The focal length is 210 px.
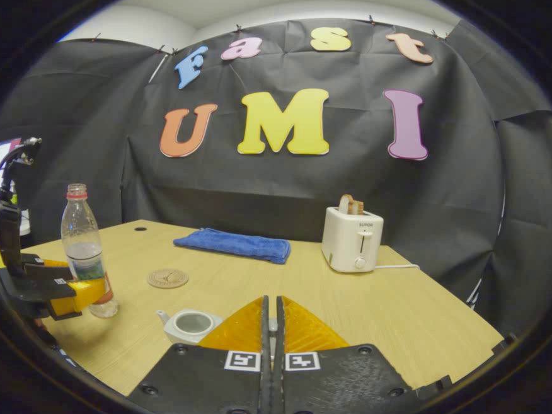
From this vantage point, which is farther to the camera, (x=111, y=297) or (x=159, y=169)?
(x=159, y=169)

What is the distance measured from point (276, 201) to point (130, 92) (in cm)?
136.1

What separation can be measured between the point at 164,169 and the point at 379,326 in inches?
46.27

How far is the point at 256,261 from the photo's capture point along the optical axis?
566 millimetres

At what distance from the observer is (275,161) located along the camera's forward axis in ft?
2.688

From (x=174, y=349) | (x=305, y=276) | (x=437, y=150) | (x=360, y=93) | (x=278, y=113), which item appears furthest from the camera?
(x=278, y=113)

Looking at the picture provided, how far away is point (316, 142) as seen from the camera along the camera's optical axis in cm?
75.2

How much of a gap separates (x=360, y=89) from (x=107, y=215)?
5.120 ft

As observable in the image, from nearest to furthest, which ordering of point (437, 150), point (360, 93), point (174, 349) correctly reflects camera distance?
point (174, 349), point (437, 150), point (360, 93)

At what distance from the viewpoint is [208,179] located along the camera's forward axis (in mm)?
924

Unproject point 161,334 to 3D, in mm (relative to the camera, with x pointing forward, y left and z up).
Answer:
(202, 162, -200)

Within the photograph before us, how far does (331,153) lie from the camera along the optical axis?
73.5 cm

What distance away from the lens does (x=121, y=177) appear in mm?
1073

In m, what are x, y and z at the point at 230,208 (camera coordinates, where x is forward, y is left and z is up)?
(0.896, 0.199, -0.006)

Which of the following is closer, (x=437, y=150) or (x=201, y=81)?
(x=437, y=150)

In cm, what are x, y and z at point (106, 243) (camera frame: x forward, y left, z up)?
(55.8, 62.0, -13.5)

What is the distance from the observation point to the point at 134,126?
3.544 ft

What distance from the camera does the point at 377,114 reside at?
64.5cm

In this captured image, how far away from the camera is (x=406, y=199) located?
66.1 centimetres

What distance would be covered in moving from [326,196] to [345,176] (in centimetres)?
11.1

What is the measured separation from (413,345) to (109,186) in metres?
1.552

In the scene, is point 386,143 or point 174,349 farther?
point 386,143

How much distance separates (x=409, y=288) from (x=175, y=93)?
60.34 inches
